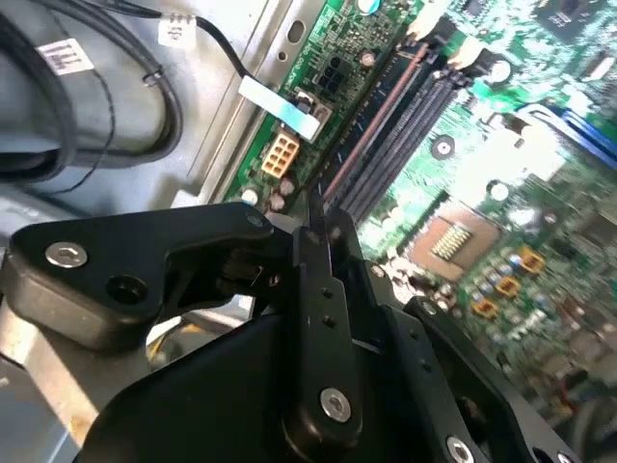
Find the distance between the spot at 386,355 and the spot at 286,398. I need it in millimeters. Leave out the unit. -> 30
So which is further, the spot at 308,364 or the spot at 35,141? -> spot at 35,141
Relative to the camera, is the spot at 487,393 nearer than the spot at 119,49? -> yes
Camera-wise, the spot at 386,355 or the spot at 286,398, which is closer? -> spot at 286,398
